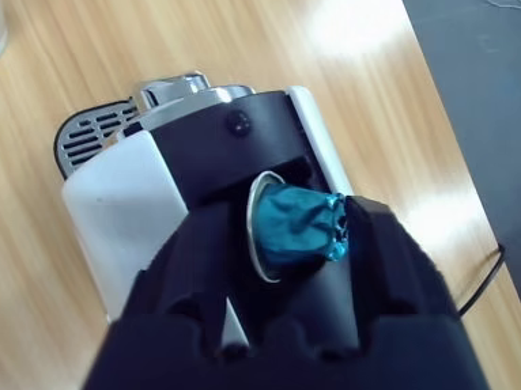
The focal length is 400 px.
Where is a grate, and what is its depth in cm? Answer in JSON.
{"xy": [85, 131], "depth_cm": 29.0}
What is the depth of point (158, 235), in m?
0.118
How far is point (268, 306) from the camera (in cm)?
11.3
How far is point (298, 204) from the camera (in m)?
0.120
